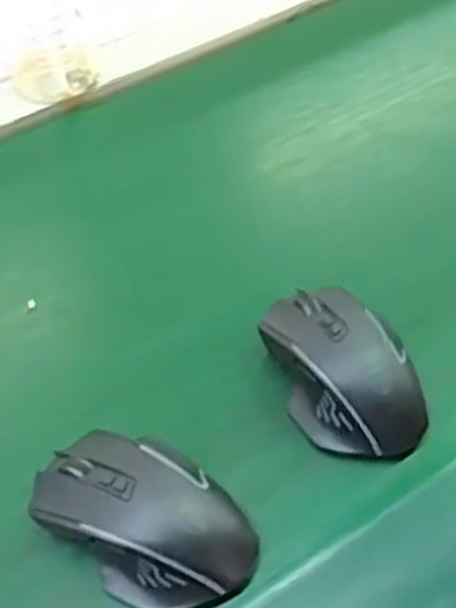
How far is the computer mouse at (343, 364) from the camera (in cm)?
49.6
